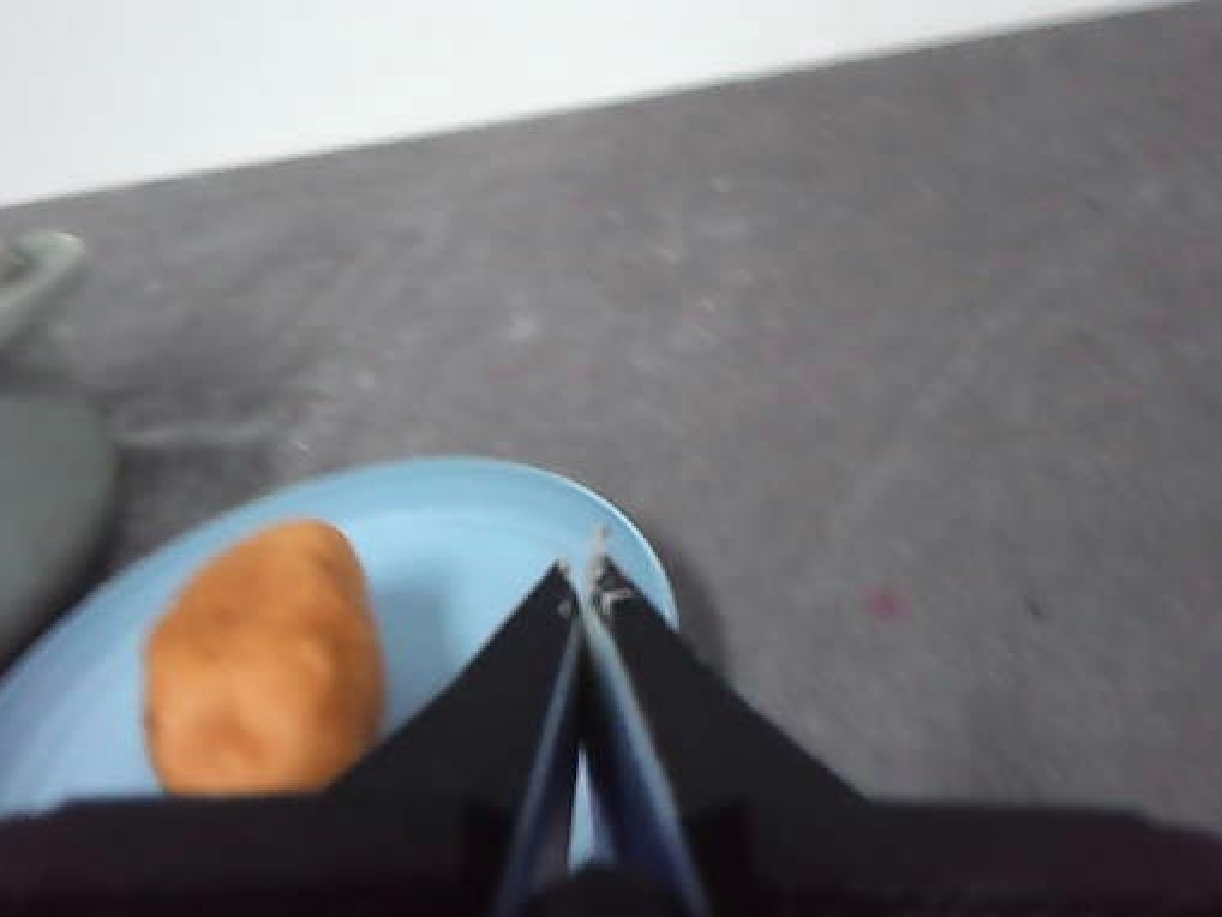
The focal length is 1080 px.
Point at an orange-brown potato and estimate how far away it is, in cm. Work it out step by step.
Location: (265, 678)
Endpoints: (148, 665), (378, 650)
Size in pixels = sqrt((378 - 148)**2 + (665 - 650)**2) = 230 px
Actual size ~ 5.5 cm
Depth = focal length * actual size / size in pixels = 1080 * 5.5 / 230 = 25.8 cm
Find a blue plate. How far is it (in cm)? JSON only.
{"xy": [457, 538], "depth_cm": 36.4}
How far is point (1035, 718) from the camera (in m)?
0.260
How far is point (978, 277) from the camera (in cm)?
44.1
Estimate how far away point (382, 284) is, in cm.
58.8
